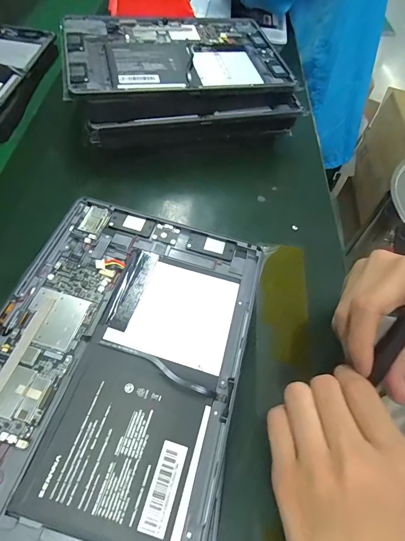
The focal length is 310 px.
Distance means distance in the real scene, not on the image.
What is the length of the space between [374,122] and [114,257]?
49.44 inches

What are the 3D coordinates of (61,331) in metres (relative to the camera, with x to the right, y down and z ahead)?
(-0.096, 0.041, 0.213)

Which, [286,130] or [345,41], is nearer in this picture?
[286,130]

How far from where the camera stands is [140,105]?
0.34m

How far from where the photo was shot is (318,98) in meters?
0.71

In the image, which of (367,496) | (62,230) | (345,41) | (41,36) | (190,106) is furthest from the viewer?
(345,41)

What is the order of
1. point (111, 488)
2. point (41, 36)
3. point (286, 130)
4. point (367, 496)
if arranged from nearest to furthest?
point (367, 496) → point (111, 488) → point (286, 130) → point (41, 36)

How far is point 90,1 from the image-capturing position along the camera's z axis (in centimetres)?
103.6

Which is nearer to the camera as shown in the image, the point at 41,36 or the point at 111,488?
the point at 111,488

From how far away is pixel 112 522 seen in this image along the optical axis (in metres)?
0.16

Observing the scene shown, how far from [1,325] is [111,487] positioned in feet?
0.41

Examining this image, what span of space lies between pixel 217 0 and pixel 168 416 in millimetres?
916

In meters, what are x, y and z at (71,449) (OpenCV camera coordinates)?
(-0.074, 0.102, 0.177)

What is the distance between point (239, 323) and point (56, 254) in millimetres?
152

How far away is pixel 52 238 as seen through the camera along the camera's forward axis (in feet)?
0.82

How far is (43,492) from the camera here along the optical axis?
16.5 centimetres

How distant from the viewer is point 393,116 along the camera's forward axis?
113.7cm

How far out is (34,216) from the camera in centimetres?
35.8

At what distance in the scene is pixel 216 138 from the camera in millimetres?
384

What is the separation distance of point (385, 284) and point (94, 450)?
205mm

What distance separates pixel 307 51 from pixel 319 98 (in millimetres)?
103

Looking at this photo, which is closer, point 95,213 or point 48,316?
point 48,316

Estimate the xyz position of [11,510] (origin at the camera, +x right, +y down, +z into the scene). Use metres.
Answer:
(-0.099, 0.124, 0.161)
